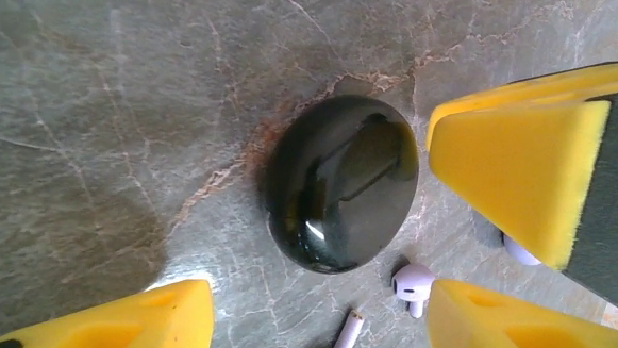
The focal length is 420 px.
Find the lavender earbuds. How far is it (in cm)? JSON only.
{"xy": [414, 284], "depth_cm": 16.1}
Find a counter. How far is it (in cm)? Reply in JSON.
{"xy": [139, 47], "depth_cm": 8.2}
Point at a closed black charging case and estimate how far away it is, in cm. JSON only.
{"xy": [340, 180], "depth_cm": 10.1}
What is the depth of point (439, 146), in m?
0.109
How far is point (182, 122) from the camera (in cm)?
9.2
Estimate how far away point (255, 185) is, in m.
0.110
